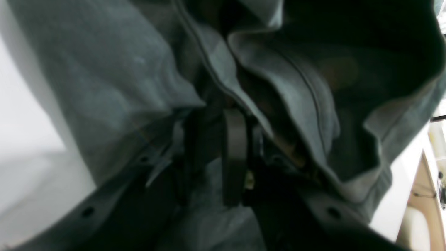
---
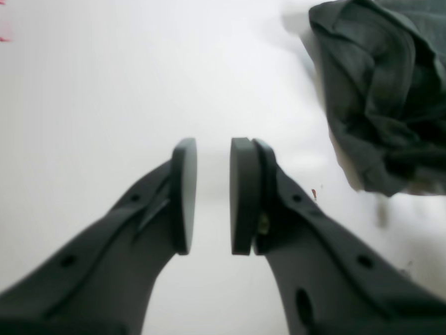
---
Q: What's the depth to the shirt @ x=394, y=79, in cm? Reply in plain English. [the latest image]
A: The distance from the camera to the shirt @ x=394, y=79 is 27.3 cm.
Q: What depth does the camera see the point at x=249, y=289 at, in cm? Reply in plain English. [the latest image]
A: The range from the camera to the point at x=249, y=289 is 21.7 cm.
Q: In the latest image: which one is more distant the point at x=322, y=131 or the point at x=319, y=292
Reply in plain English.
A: Between the point at x=322, y=131 and the point at x=319, y=292, the one lying at greater depth is the point at x=322, y=131.
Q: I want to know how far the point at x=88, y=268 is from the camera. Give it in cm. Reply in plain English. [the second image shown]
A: The distance from the camera to the point at x=88, y=268 is 5.8 cm.
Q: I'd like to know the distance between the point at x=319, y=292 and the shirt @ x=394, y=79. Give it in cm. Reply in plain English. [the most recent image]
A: Going straight from the point at x=319, y=292 to the shirt @ x=394, y=79 covers 28.0 cm.
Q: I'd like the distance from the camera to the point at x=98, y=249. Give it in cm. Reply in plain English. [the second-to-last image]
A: The z-distance from the camera to the point at x=98, y=249 is 5.0 cm.
